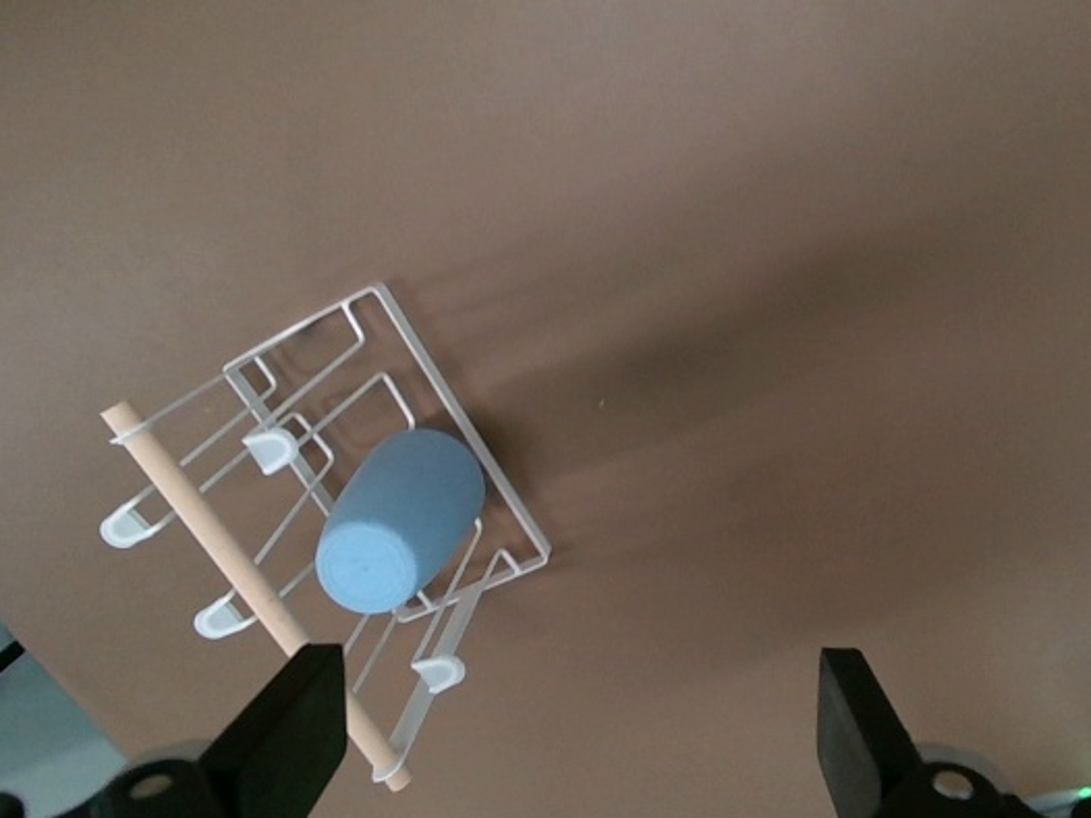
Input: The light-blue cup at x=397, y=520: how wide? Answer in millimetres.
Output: Something like 75 mm.
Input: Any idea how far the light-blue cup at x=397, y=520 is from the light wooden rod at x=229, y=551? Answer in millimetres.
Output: Roughly 82 mm.
